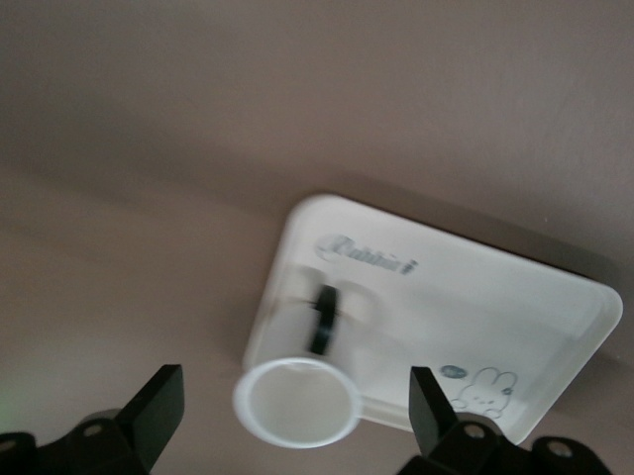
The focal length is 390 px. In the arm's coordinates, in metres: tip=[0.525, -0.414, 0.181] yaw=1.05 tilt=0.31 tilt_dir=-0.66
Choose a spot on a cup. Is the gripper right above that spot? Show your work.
Cup: pixel (295, 401)
Where the gripper would land: (316, 235)
Error right in the picture ≈ -0.020 m
Error up in the picture ≈ -0.140 m
Picture right, in the arm's axes = (cos(yaw), sin(yaw)) = (cos(1.05), sin(1.05)) = (0.498, 0.867)
Picture up, in the arm's axes = (-sin(yaw), cos(yaw)) = (-0.867, 0.498)
Move = error right · picture right + error up · picture up = -0.020 · (0.498, 0.867) + (-0.140) · (-0.867, 0.498) = (0.111, -0.087) m
Target = tip + move = (0.525, -0.414) + (0.111, -0.087) = (0.636, -0.501) m
Distance to move = √(0.111² + (-0.087)²) = 0.141 m
Lined up (within 0.02 m)? 0.141 ≥ 0.02, so no
